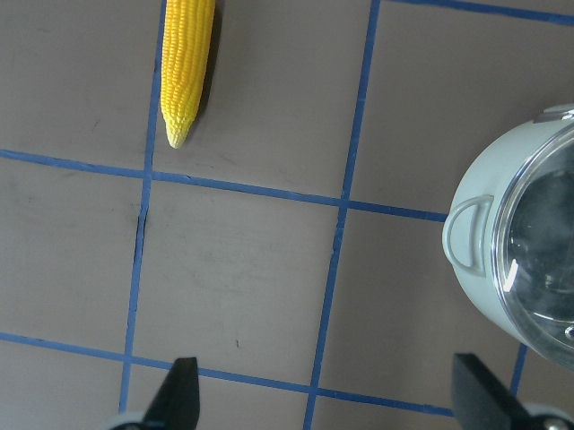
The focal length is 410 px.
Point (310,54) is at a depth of 47.6 cm.
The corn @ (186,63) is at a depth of 44.5 cm.
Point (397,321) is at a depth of 50.2 cm.
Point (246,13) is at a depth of 47.7 cm.
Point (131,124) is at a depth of 49.8 cm.
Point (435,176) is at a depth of 48.1 cm.
